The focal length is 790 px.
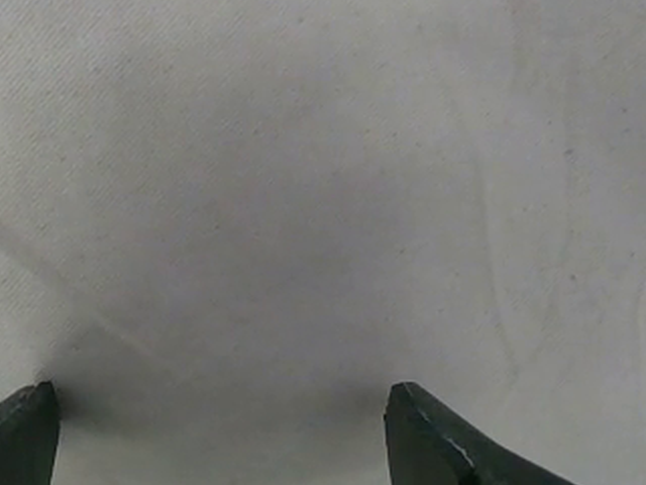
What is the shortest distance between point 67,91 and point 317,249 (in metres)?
0.05

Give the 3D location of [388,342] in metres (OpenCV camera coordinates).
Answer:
(0.013, 0.020, 0.158)

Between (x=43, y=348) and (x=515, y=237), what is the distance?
0.09m

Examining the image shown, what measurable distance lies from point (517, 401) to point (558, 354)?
0.01m

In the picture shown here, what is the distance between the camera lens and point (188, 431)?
0.504ft

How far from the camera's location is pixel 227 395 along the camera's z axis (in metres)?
0.15

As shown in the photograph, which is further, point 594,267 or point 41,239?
point 594,267

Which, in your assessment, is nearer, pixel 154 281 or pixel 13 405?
pixel 13 405

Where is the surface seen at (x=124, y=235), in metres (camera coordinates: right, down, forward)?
(-0.036, -0.001, 0.142)

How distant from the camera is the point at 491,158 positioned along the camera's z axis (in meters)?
0.15

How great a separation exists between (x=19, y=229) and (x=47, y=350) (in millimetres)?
24

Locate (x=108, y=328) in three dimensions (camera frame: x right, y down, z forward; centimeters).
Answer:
(-4.1, 1.6, 14.6)

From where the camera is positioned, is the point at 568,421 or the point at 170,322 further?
the point at 568,421

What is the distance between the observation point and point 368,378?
159mm

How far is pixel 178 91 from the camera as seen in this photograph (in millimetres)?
139

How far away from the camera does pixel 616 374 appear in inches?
6.74

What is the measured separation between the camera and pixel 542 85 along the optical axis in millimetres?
153

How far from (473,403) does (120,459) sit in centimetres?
7.3

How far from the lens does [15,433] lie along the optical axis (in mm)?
114

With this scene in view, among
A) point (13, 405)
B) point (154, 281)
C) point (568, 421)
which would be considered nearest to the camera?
point (13, 405)

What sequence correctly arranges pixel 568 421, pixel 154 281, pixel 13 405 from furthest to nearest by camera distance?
1. pixel 568 421
2. pixel 154 281
3. pixel 13 405

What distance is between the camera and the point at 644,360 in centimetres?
17.2

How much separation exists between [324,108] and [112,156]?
0.128 ft
